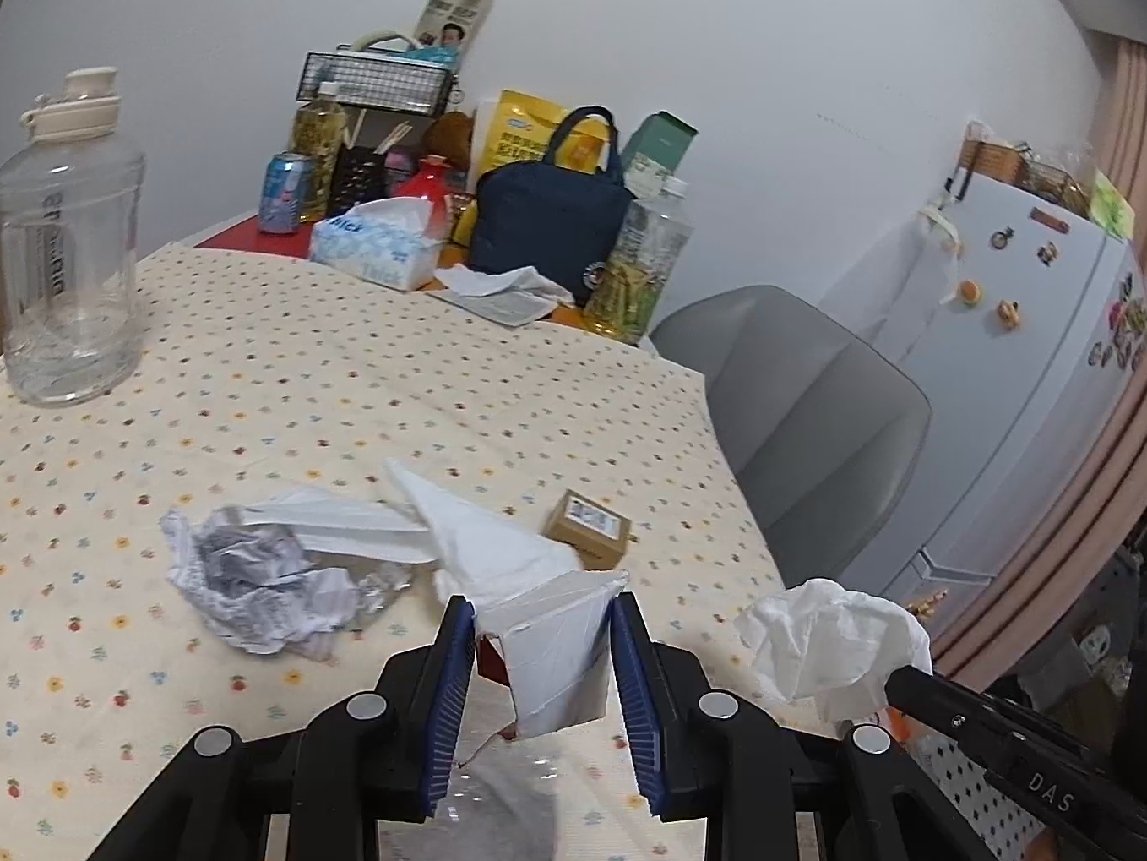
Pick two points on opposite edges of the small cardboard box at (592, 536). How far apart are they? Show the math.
Physical size: about 4.9 cm
Opposite edges: (550, 514), (624, 553)
Size in the image = sqrt((624 - 550)^2 + (553 - 514)^2) = 84 px
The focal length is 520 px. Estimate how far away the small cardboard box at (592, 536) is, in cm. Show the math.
Depth = focal length * physical size / size in the image = 520 * 4.9 / 84 = 30.3 cm
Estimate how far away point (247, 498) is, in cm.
25.8
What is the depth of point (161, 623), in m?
0.183
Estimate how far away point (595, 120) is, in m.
0.672
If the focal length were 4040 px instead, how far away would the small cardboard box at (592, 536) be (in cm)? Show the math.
Depth = focal length * physical size / size in the image = 4040 * 4.9 / 84 = 235.7 cm
